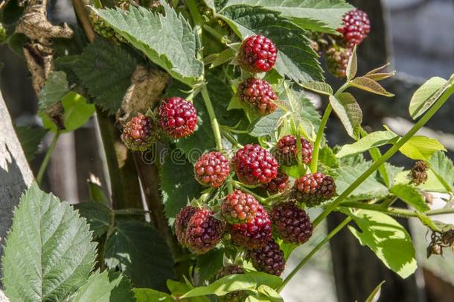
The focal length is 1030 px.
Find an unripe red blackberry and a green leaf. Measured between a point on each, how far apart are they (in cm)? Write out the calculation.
Unripe red blackberry: pixel (203, 231), depth ≈ 43.1 cm
Green leaf: pixel (160, 39), depth ≈ 45.6 cm
Difference in the image plane ≈ 8.6 cm
Depth difference = 45.6 - 43.1 = 2.5 cm
Distance = √(difference in the image plane² + depth difference²) = √(8.6² + 2.5²) = 9.0 cm
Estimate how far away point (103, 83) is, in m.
0.515
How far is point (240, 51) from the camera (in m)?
0.465
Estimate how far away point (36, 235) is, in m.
0.438
